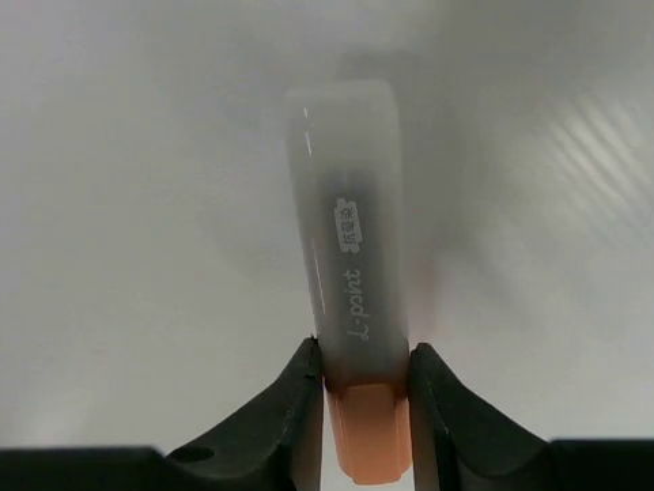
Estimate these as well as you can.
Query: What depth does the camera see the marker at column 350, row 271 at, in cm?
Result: 12.3 centimeters
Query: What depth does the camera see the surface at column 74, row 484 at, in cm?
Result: 3.4 centimeters
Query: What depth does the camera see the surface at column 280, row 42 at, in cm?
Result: 15.0 centimeters
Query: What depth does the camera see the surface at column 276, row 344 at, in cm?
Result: 20.0 centimeters
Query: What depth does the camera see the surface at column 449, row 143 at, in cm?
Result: 15.0 centimeters
